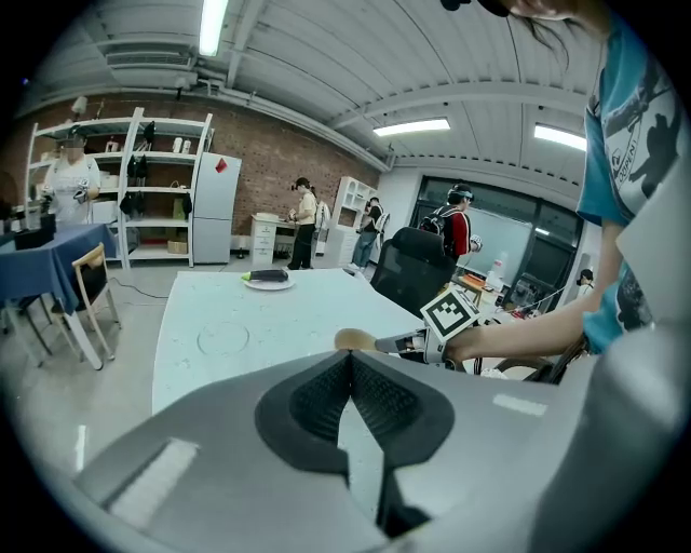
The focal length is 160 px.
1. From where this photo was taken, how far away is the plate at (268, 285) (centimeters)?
50.1 centimeters
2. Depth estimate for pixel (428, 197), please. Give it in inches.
140.0 inches
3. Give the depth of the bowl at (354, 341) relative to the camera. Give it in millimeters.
298 millimeters
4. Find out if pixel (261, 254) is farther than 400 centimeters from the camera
No
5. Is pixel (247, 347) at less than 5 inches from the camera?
No
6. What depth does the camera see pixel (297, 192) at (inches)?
115.2 inches
